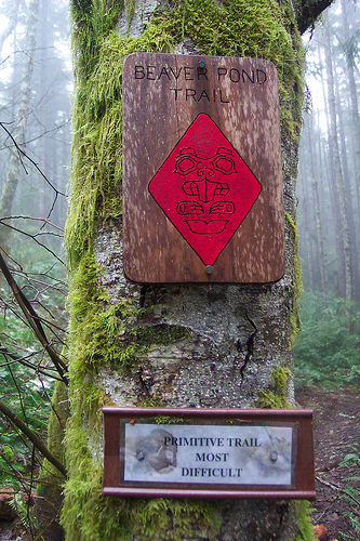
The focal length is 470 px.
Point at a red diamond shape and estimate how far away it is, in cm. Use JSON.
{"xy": [205, 188], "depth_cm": 55.8}
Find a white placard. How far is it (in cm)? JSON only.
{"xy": [209, 453], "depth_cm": 52.3}
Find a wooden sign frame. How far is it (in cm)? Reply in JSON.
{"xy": [202, 170], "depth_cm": 55.9}
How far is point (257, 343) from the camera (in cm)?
56.4
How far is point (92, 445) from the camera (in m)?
0.554
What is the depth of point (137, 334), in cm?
54.6
